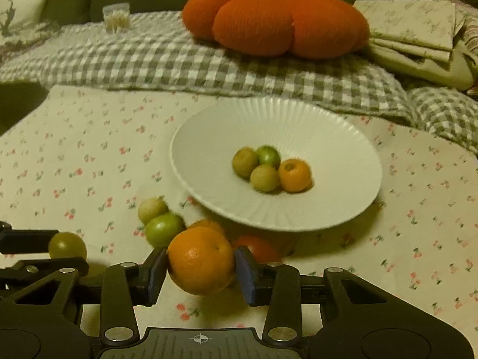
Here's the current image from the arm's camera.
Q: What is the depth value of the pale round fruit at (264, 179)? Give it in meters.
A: 0.253
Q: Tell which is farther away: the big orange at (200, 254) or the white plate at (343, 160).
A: white plate
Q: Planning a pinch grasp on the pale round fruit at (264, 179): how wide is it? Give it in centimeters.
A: 2.7
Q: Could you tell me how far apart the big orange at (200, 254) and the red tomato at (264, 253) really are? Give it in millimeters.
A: 80
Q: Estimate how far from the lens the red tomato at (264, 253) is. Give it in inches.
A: 7.5
